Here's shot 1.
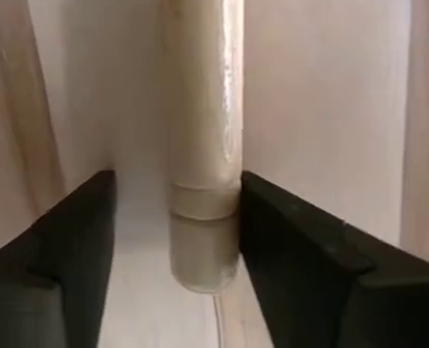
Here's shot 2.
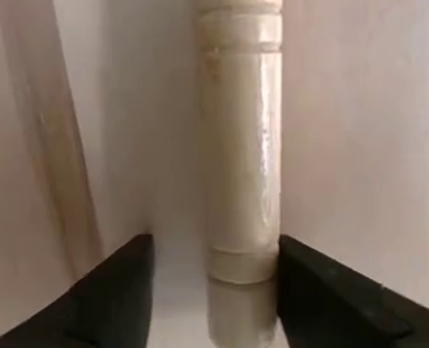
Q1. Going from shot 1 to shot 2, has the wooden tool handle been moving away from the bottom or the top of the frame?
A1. the top

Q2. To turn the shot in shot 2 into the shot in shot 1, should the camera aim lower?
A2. yes

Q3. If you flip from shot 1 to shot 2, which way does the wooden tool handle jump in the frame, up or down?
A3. down

